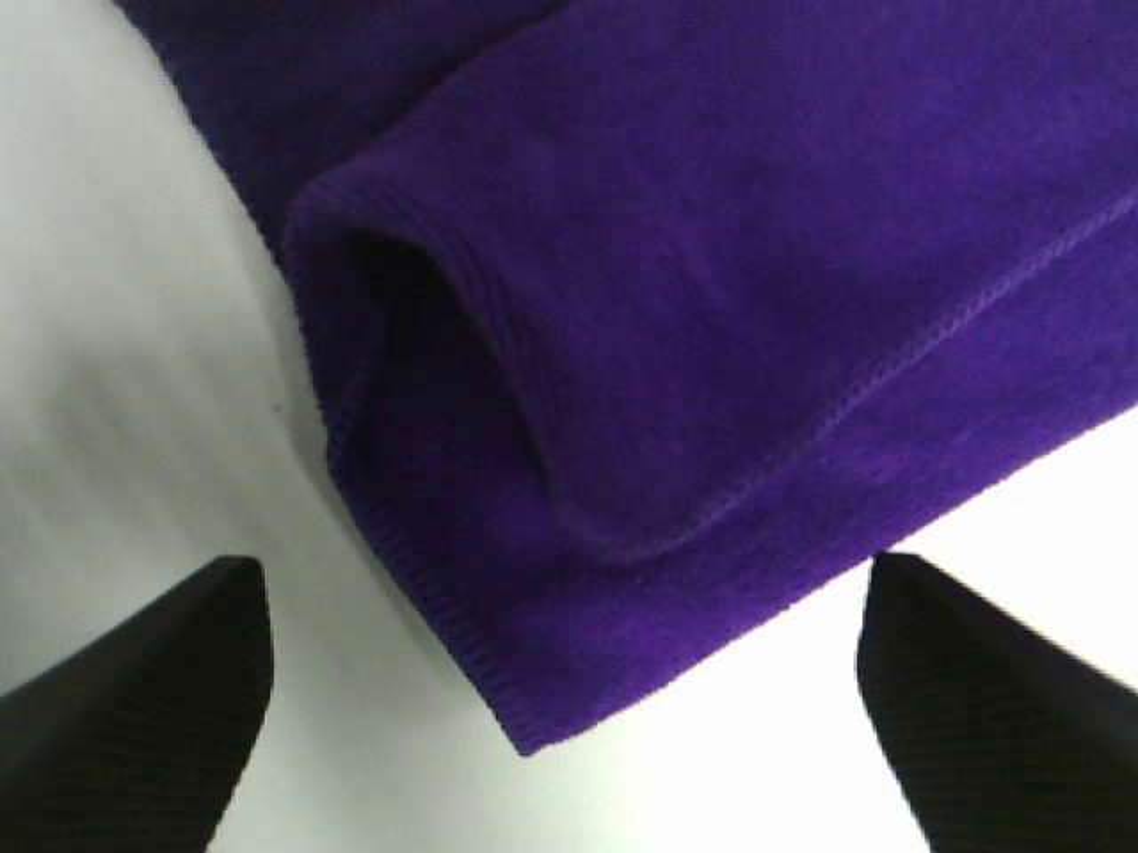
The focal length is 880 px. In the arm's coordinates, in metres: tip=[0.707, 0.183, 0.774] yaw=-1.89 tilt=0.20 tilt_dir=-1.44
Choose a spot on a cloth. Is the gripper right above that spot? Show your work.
Cloth: pixel (685, 294)
Going straight down, the gripper lands at: (526, 513)
Error right in the image ≈ 0.028 m
Error up in the image ≈ 0.039 m
Image right, in the arm's axes = (cos(yaw), sin(yaw)) = (cos(-1.89), sin(-1.89)) = (-0.314, -0.949)
Image up, in the arm's axes = (-sin(yaw), cos(yaw)) = (0.949, -0.314)
Move = error right × image right + error up × image up = 0.028 × (-0.314, -0.949) + 0.039 × (0.949, -0.314) = (0.028, -0.039) m
Goal = tip + move = (0.707, 0.183) + (0.028, -0.039) = (0.735, 0.144) m
Length of the move = √(0.028² + (-0.039)²) = 0.048 m
Lined up (within 0.02 m)? 0.048 ≥ 0.02, so no
